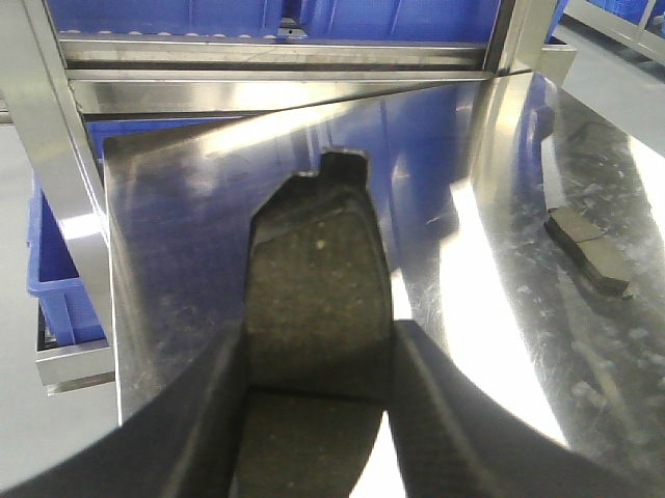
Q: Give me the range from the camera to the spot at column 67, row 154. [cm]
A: ~58 cm
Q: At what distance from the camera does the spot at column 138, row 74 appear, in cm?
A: ~58 cm
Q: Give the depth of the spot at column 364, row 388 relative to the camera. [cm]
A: ~11 cm
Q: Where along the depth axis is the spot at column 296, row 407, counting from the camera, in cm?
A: ~11 cm
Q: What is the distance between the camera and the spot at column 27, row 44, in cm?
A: ~49 cm
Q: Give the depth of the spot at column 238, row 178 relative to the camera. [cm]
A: ~54 cm
